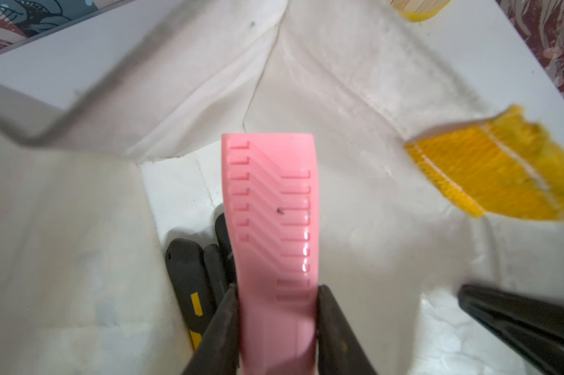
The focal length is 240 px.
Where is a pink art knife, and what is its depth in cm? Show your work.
Position in the image: (273, 217)
Edge pixels: (233, 257), (318, 256)
Span in the image = sqrt((318 - 233)^2 + (257 - 256)^2) = 85 px
Physical span ≈ 2.8 cm
Depth = focal length * physical span / span in the image = 240 * 2.8 / 85 = 7.9 cm
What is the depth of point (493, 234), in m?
0.088
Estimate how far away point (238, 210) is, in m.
0.082
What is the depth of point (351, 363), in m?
0.061
